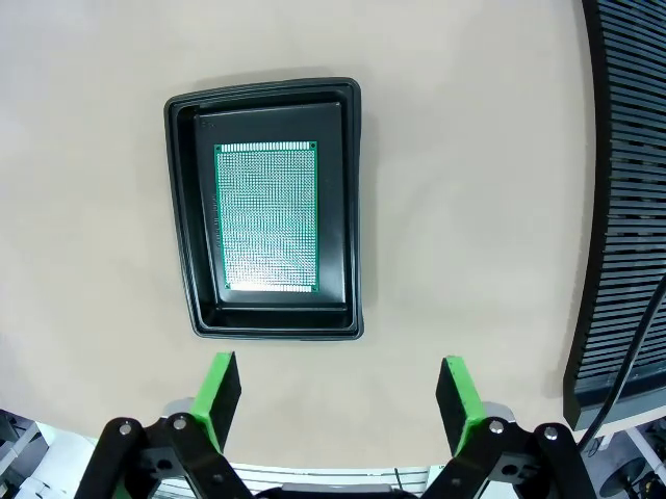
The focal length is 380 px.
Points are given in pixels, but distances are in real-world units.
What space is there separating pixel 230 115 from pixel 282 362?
0.216 metres

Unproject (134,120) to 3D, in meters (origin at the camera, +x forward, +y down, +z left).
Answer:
(0.267, -0.117, 0.168)

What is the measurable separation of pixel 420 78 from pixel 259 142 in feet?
0.431

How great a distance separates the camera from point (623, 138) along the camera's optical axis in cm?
23.1

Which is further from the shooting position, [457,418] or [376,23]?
[376,23]

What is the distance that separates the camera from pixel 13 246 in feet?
1.008

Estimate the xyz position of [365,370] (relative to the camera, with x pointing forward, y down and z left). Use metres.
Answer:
(0.327, 0.101, -0.029)

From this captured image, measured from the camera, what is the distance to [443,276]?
0.298 m

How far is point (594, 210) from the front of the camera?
270 mm

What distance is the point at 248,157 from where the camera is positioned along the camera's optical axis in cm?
27.3

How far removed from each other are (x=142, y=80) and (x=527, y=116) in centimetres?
31.6

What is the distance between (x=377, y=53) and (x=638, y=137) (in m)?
0.233

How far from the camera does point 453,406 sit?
0.111 meters

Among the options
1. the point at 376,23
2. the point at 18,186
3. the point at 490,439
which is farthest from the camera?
the point at 18,186

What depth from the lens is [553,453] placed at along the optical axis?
7.6cm

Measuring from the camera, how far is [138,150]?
0.901ft

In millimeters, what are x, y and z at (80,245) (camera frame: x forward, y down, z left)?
(303, -13, 246)

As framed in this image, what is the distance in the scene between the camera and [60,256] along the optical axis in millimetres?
307

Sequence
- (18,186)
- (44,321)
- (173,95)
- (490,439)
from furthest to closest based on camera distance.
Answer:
(44,321) > (18,186) > (173,95) > (490,439)

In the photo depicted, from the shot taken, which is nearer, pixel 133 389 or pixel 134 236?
pixel 134 236

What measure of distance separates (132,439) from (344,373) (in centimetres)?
26.2

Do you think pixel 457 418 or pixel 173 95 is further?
pixel 173 95

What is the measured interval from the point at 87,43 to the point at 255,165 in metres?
0.209
